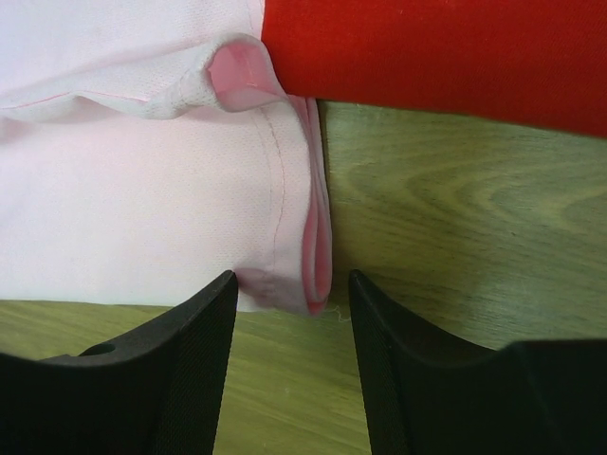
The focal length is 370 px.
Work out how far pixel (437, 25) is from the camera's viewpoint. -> The photo places pixel (437, 25) at a depth of 0.095 m.
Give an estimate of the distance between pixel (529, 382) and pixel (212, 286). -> The real-world distance between pixel (529, 382) and pixel (212, 286) is approximately 0.108 m.
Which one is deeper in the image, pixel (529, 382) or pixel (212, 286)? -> Of pixel (212, 286) and pixel (529, 382), the one farther from the camera is pixel (212, 286).
